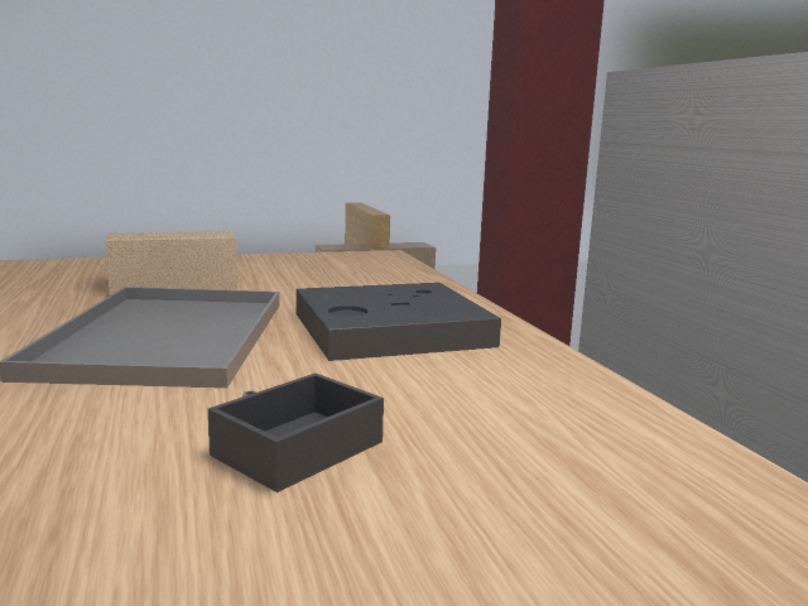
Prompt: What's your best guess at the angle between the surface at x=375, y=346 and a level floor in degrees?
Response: 90

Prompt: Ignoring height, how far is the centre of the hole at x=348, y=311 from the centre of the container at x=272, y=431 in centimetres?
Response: 22.3

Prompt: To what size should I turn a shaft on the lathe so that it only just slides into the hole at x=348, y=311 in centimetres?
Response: 3.7

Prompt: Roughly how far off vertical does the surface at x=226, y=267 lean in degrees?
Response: 0

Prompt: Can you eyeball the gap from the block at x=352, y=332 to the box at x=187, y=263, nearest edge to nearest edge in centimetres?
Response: 12.4

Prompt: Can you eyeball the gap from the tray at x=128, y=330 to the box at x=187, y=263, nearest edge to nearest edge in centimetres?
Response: 1.9

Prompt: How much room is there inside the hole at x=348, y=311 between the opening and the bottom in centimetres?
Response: 0.4

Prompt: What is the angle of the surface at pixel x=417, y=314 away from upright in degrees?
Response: 90

